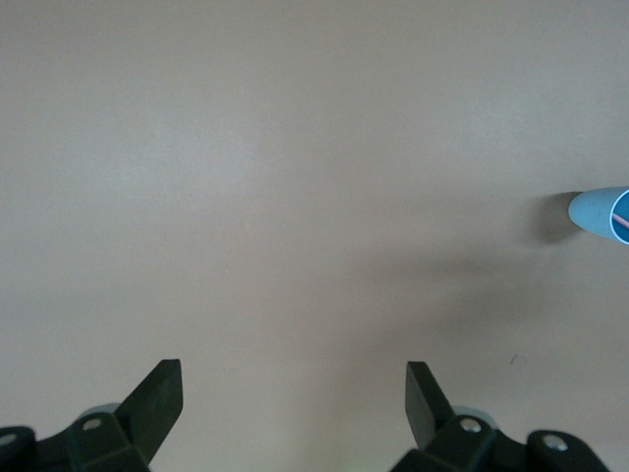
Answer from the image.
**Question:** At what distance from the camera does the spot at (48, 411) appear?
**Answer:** 25.5 in.

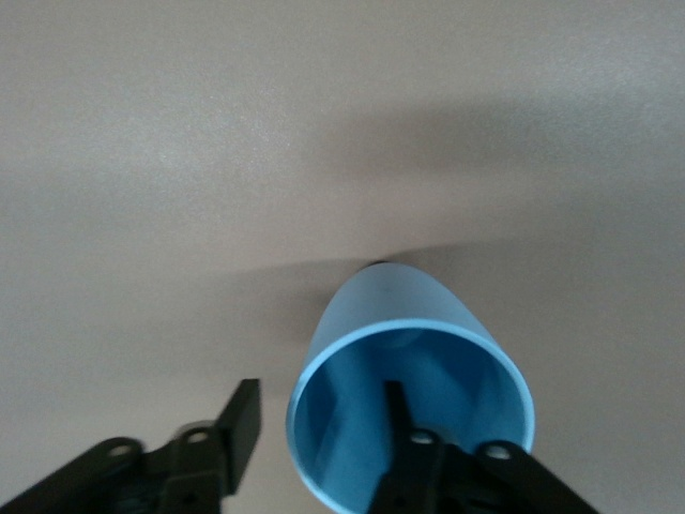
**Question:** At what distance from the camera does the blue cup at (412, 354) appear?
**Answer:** 8.3 in.

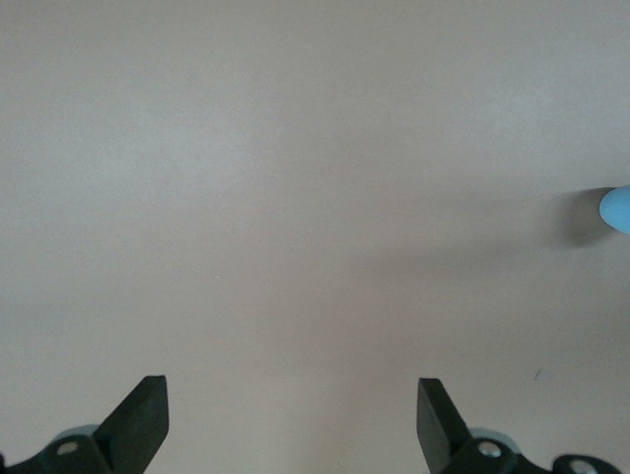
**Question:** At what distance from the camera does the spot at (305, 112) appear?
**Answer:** 22.4 in.

